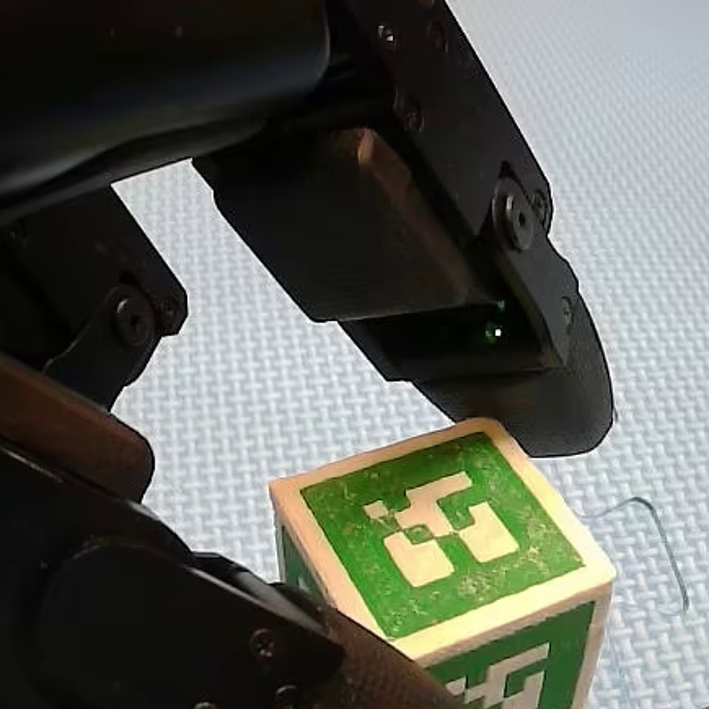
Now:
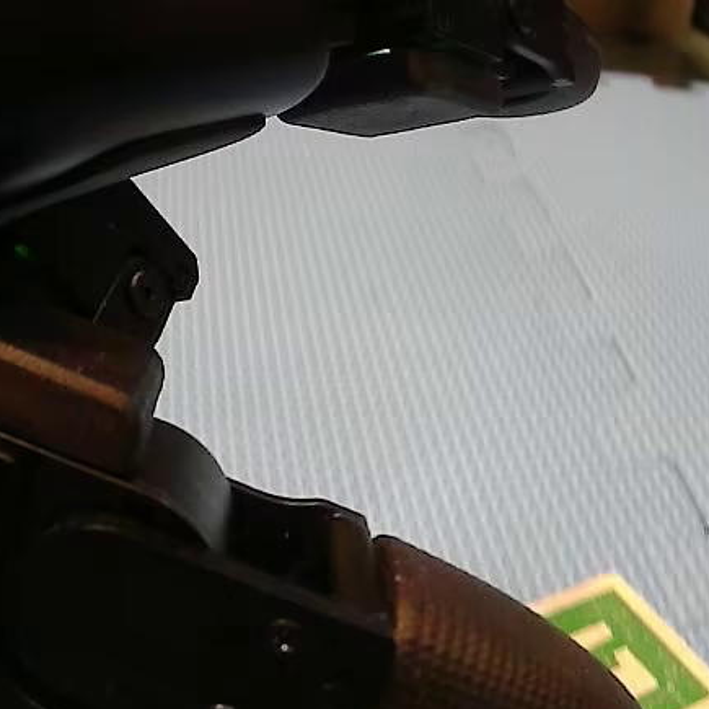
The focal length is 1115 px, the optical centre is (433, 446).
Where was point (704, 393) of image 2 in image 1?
[633, 279]
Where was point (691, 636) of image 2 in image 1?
[588, 529]
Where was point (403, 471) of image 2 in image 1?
[300, 352]
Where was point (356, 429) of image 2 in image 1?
[257, 310]
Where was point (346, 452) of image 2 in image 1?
[244, 333]
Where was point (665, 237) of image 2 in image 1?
[612, 124]
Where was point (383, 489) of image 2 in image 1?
[277, 370]
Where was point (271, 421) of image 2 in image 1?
hidden
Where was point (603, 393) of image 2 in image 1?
hidden
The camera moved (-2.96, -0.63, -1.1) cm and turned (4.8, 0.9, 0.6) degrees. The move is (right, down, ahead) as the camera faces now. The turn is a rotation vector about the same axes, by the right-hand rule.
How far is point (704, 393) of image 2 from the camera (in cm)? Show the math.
In image 1: (633, 279)
Lens distortion: too large to triangulate
Depth by eye ≈ 32.4 cm
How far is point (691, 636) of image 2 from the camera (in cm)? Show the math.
In image 1: (588, 529)
Lens distortion: too large to triangulate
Depth by eye ≈ 24.8 cm
